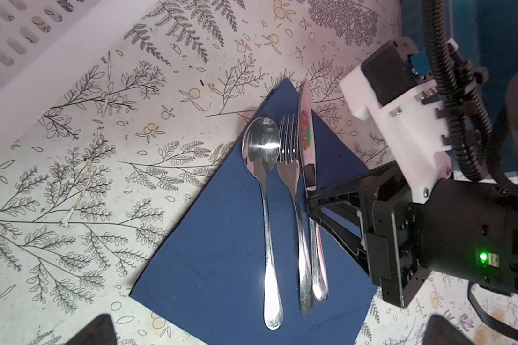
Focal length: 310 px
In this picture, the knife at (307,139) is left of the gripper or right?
Right

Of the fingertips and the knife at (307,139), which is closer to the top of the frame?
The knife at (307,139)

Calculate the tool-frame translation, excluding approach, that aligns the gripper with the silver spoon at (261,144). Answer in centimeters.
Left: 0.6 centimeters, down: 2.2 centimeters

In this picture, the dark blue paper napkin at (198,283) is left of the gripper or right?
Left

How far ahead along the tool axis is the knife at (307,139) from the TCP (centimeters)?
Roughly 19.9 centimeters

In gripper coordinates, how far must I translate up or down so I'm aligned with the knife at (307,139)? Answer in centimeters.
Down: 3.1 centimeters

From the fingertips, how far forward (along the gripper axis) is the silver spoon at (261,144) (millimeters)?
Roughly 169 millimeters

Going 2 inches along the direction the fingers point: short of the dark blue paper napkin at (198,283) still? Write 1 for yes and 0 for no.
1

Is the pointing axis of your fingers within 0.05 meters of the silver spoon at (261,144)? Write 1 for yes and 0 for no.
1

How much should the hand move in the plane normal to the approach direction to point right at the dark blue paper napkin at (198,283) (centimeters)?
Left: 5.3 centimeters, down: 10.1 centimeters

